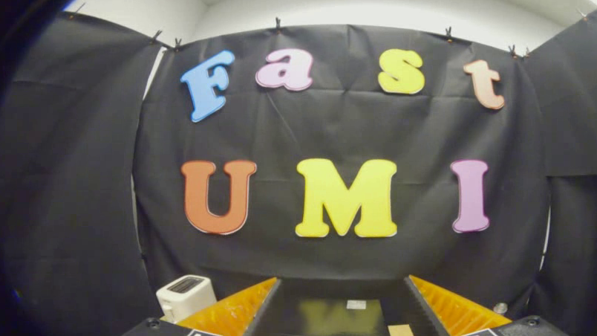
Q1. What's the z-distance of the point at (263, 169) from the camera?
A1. Approximately 853 mm.

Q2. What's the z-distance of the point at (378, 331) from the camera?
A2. Approximately 364 mm.

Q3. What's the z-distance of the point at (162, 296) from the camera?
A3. Approximately 537 mm.

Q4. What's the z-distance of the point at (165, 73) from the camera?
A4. Approximately 984 mm.

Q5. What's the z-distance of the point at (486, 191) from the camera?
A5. Approximately 655 mm.

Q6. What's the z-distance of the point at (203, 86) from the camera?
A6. Approximately 948 mm.

